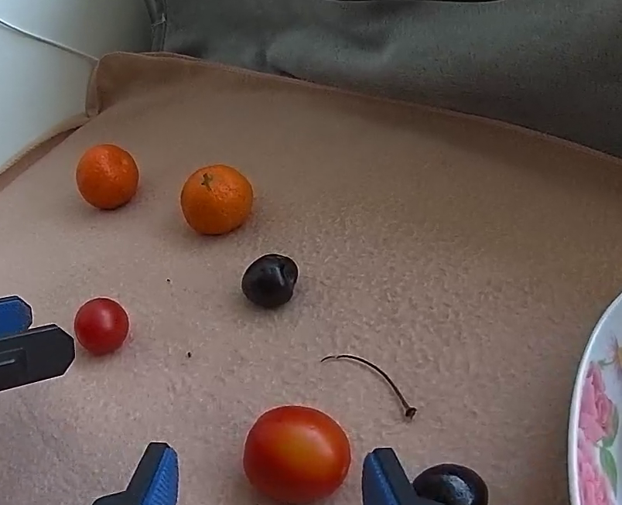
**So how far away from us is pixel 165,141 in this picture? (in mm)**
About 330mm.

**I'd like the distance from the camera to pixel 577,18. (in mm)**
About 193mm.

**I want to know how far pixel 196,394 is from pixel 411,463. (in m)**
About 0.086m.

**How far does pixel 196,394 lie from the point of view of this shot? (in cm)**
About 17.7cm.

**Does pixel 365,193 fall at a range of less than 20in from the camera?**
Yes.

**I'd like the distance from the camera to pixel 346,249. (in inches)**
About 8.9in.

